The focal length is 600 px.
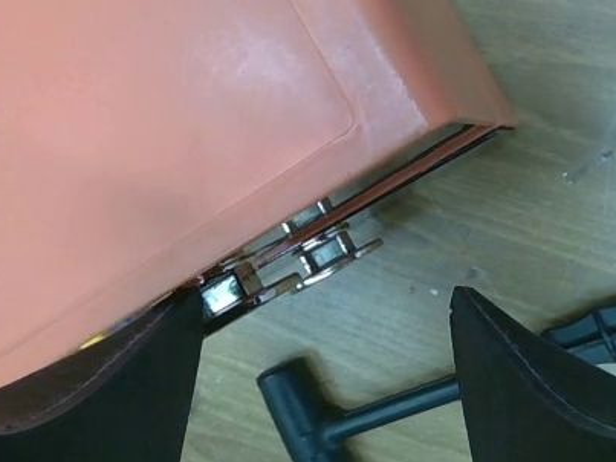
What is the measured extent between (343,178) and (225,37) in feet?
0.120

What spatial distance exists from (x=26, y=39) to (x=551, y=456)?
13.3 centimetres

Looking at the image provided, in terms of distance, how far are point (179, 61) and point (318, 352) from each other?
189 mm

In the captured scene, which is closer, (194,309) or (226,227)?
(226,227)

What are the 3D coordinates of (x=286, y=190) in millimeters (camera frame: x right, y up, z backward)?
(-4, 8, -114)

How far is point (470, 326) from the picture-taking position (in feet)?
0.413

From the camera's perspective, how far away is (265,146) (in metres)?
0.117

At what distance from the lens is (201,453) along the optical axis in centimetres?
32.3

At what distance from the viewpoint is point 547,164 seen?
0.754 ft

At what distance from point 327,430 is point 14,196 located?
6.92 inches

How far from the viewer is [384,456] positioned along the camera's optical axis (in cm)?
27.9

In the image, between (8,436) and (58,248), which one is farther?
(58,248)

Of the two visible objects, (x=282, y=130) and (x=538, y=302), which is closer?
(x=282, y=130)

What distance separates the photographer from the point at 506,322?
0.379 feet

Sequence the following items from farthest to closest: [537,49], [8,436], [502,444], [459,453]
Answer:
1. [459,453]
2. [537,49]
3. [502,444]
4. [8,436]

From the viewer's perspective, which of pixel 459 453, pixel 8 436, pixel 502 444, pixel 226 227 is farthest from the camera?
pixel 459 453

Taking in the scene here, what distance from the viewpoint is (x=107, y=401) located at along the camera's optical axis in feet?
0.307

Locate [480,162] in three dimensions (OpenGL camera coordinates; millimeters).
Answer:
(71, 28, -240)

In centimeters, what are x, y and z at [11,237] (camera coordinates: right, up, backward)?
(-7.1, -0.2, -14.8)

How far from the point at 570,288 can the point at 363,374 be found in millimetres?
100

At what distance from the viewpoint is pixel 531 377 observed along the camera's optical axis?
8.7cm

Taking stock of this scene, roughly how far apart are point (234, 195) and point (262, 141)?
0.041 feet

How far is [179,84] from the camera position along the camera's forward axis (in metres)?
0.122
